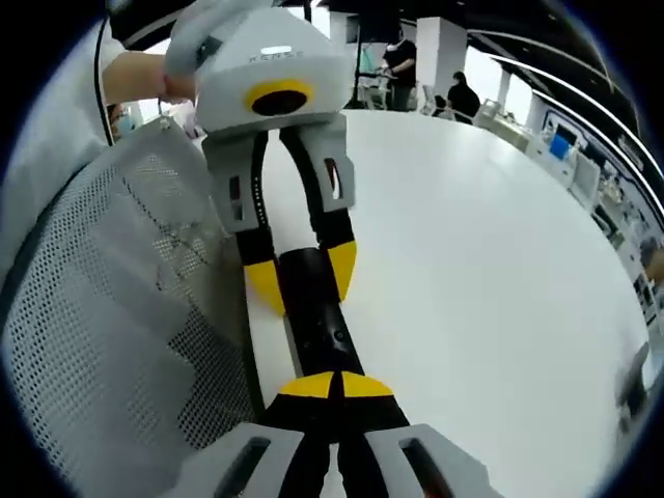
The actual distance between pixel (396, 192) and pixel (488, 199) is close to 7.0in.
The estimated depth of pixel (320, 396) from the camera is 3.2in.
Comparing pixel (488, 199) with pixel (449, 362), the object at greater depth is pixel (488, 199).
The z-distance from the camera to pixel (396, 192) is 11.1in.
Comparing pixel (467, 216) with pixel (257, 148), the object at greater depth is pixel (467, 216).
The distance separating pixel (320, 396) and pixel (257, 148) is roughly 5.7in.
